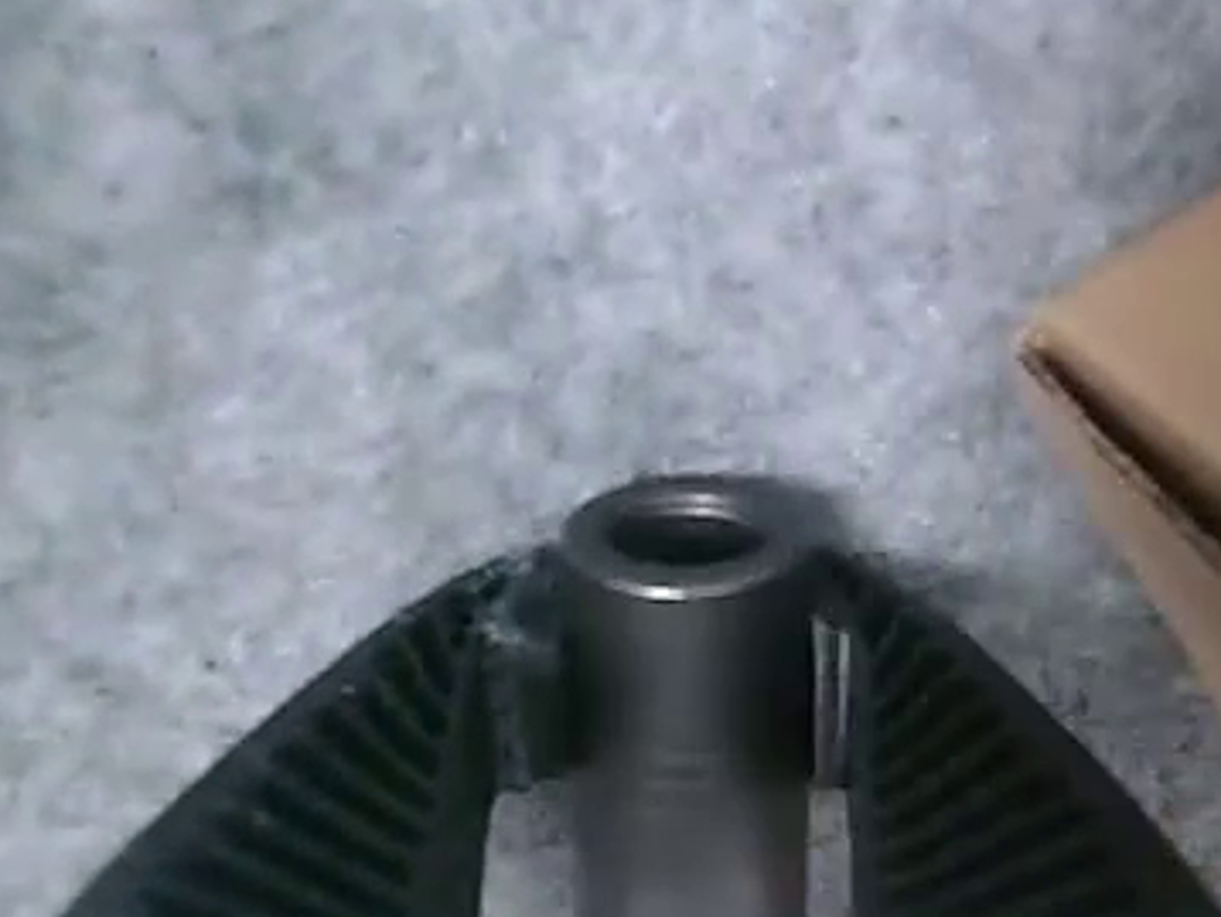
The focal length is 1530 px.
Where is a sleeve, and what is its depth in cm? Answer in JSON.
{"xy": [690, 802], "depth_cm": 10.8}
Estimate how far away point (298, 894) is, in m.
0.086
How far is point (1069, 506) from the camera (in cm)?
12.5
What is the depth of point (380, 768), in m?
0.096
